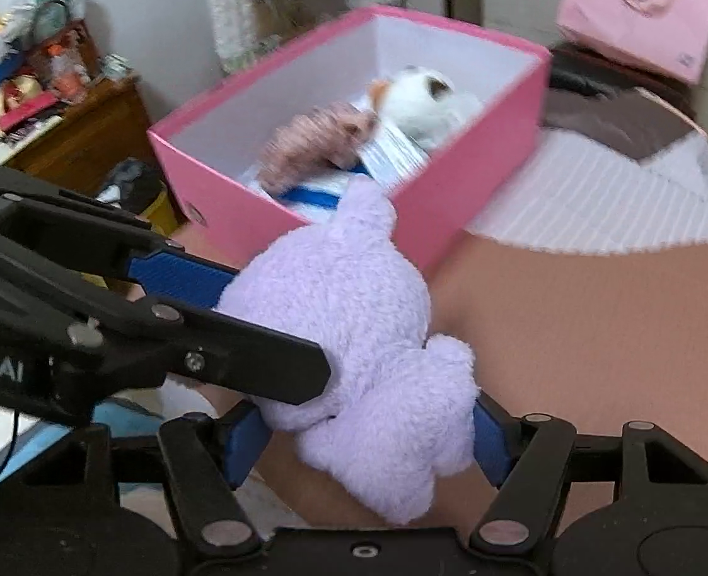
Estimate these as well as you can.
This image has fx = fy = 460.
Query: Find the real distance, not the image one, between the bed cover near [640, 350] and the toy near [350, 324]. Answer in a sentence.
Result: The actual distance between the bed cover near [640, 350] and the toy near [350, 324] is close to 26.4 cm.
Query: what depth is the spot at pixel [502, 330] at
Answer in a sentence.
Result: The distance between the camera and the spot at pixel [502, 330] comes out to 31.8 cm.
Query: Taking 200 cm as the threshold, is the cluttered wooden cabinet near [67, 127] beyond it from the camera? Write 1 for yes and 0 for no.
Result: 0
